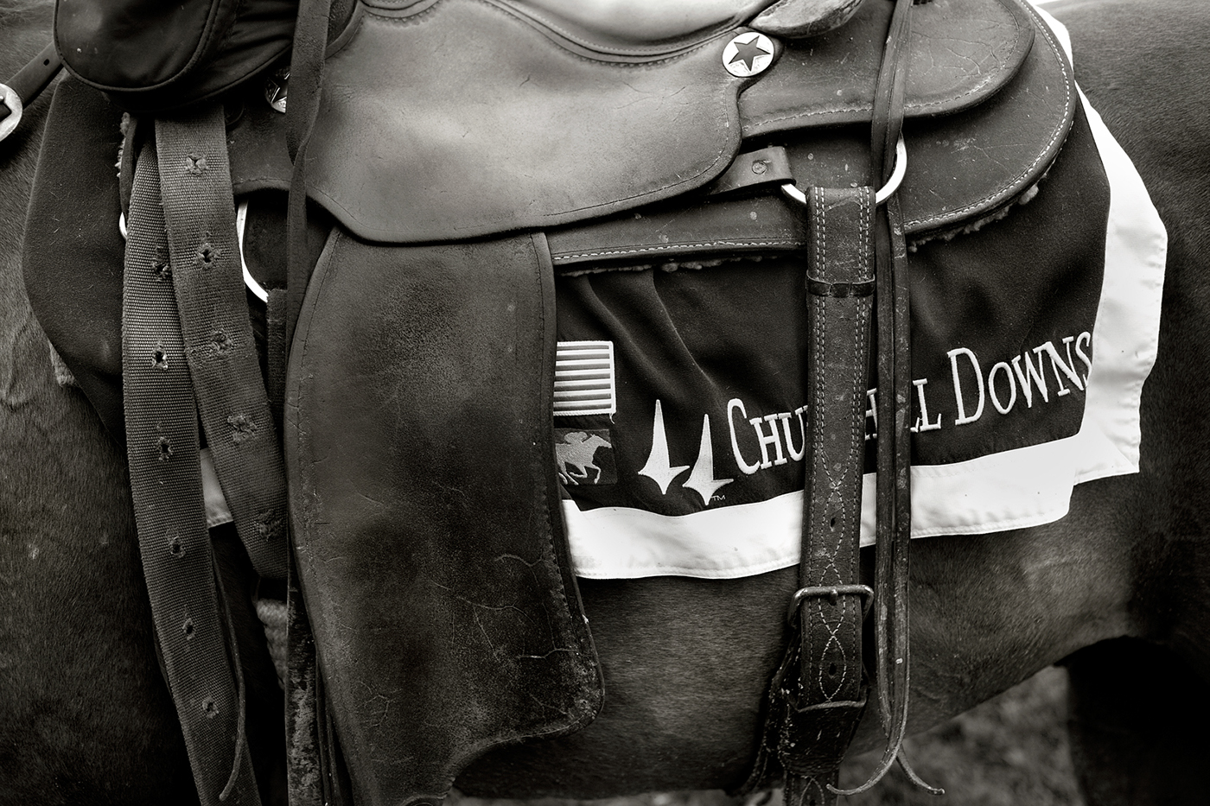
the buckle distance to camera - 98.6 cm
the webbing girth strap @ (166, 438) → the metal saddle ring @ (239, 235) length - 14.7 cm
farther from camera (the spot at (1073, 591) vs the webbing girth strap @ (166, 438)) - the spot at (1073, 591)
